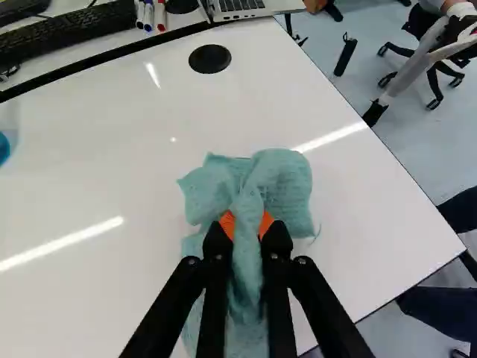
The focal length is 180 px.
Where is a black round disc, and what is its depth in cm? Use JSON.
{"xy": [209, 59], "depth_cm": 37.3}
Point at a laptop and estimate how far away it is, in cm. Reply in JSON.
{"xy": [218, 10], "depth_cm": 40.4}
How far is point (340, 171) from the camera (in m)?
0.278
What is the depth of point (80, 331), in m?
0.202
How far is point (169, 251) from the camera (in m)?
0.239
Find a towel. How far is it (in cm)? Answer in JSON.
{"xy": [272, 182], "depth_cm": 14.8}
